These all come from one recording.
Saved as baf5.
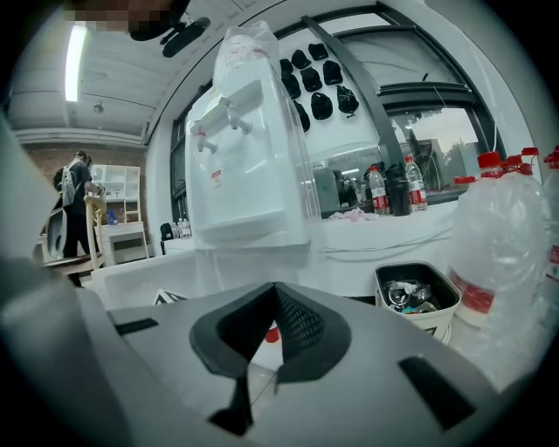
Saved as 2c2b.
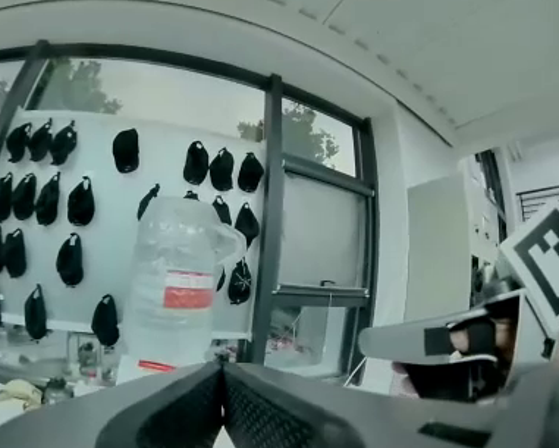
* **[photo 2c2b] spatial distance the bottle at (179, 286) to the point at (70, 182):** 39 inches
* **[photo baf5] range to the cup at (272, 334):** 13 inches
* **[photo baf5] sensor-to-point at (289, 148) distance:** 8 inches
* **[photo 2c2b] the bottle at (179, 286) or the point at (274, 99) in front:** The bottle at (179, 286)
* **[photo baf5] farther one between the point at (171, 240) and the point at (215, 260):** The point at (171, 240)
